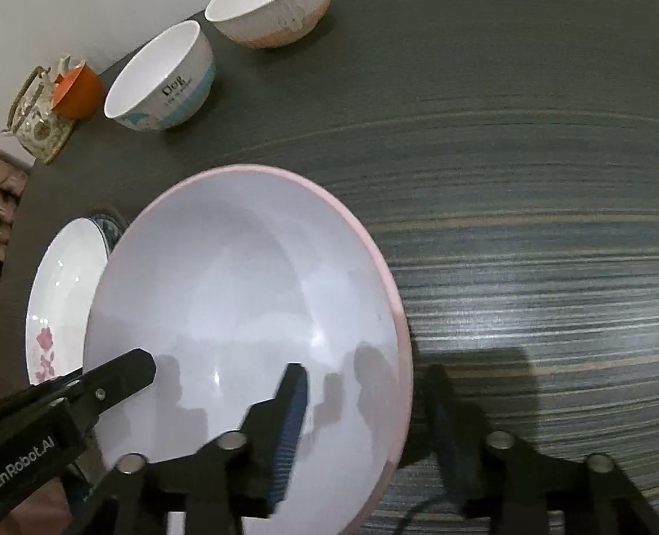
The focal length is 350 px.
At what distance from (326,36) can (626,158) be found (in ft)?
0.77

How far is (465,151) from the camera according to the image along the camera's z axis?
0.17 metres

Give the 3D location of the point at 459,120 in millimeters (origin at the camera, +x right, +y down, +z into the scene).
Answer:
(71, -84, 175)

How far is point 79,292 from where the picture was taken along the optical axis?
0.758ft

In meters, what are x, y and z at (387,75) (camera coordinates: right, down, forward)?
(0.035, -0.126, 0.202)

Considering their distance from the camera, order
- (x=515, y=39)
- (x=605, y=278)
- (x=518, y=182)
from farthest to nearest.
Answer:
(x=515, y=39) → (x=518, y=182) → (x=605, y=278)

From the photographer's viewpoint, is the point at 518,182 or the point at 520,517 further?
the point at 518,182

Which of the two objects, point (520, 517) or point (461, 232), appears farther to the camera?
point (461, 232)

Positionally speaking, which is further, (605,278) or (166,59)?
(166,59)

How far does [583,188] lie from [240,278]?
7.11 inches

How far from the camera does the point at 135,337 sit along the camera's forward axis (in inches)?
6.11

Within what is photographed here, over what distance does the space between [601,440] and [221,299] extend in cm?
19.7

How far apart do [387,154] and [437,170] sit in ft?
0.10

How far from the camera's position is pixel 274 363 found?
0.17 metres

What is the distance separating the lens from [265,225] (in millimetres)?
145

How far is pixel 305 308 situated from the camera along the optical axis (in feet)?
0.55

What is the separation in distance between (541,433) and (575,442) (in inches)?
0.73

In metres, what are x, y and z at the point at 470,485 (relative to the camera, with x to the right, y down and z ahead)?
(0.030, 0.048, 0.061)

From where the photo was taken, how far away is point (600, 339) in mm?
119

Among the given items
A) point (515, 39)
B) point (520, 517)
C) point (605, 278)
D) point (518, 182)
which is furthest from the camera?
point (515, 39)

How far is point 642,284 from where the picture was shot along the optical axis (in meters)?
0.12

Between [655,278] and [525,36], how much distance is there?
0.18m

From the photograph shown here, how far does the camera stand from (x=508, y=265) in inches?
5.72
